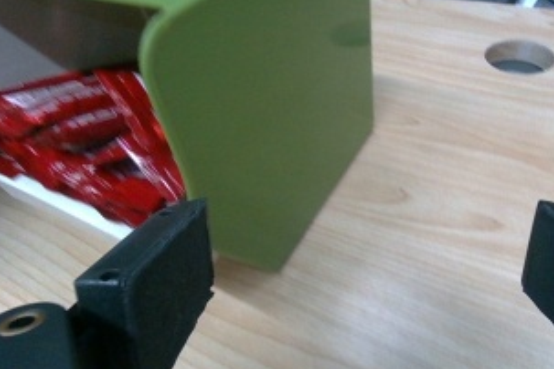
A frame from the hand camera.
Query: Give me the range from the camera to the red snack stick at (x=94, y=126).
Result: Roughly 6.5 inches
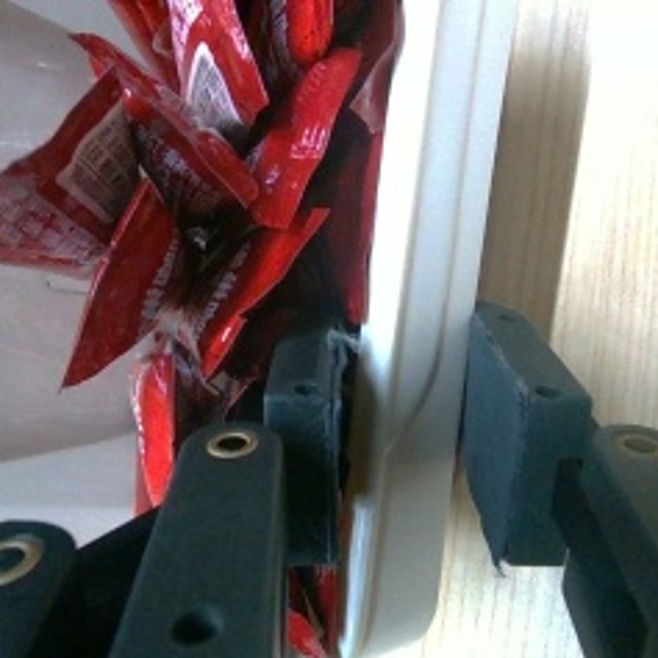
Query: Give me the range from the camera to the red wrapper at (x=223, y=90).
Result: Roughly 4.0 inches
